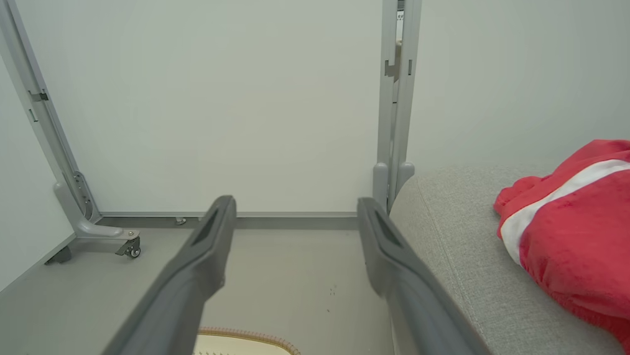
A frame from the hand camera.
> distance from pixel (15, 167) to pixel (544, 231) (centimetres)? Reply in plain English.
Roughly 106.3 cm.
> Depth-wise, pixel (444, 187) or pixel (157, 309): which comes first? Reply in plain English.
It looks like pixel (157, 309) is nearer.
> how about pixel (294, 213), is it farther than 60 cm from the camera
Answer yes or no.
yes
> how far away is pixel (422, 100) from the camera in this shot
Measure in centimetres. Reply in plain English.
Estimated at 78.9 cm.
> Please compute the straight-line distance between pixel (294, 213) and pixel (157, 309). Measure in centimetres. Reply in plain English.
Close to 89.6 cm.
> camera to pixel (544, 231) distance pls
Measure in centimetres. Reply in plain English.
Maybe 27.8 cm.
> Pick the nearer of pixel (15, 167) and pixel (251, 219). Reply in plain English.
I'd say pixel (15, 167).
